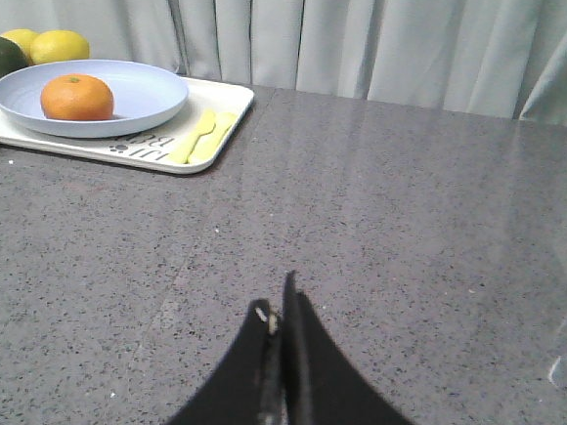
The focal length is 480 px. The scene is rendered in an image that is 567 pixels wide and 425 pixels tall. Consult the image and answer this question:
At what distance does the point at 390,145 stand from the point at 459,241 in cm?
20.1

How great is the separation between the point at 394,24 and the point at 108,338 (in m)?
0.573

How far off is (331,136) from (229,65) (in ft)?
0.794

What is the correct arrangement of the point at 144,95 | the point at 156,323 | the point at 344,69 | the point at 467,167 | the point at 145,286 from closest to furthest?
1. the point at 156,323
2. the point at 145,286
3. the point at 467,167
4. the point at 144,95
5. the point at 344,69

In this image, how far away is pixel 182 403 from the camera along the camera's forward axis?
0.276m

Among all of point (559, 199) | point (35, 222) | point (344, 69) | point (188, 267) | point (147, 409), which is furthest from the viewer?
point (344, 69)

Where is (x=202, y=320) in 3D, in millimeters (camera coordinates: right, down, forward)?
(-55, 74, 330)

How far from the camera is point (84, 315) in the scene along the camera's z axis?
1.062 feet

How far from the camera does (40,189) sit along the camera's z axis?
0.443 meters

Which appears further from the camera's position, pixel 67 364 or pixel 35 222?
pixel 35 222

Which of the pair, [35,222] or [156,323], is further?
[35,222]

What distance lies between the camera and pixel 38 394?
0.272 m

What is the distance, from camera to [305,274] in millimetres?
382

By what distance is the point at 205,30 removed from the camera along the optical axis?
2.379ft

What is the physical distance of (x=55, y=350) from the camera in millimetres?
298

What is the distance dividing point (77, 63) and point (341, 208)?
438 mm

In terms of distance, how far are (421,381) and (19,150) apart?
44.6cm

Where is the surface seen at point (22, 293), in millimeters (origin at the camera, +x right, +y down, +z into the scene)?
(-181, 56, 334)

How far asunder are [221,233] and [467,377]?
21.5cm

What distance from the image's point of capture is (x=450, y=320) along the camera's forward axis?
35.4cm

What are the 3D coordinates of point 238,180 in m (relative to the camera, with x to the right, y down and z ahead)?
(-0.047, -0.033, 0.495)

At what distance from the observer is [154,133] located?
0.565 metres

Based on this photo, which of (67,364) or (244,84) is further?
(244,84)
